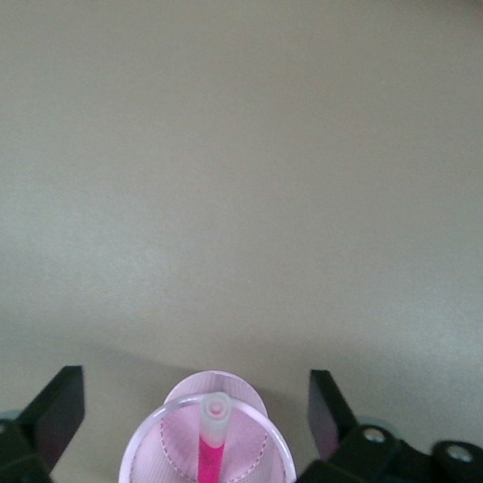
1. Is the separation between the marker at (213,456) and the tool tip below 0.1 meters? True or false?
true
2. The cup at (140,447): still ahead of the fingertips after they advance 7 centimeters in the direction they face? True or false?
false
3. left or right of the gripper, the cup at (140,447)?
It's left for the cup at (140,447).
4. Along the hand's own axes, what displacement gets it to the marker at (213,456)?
Move the gripper 0.006 meters to the right, 0.060 meters down and 0.047 meters forward.
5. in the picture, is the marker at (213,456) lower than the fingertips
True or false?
True.
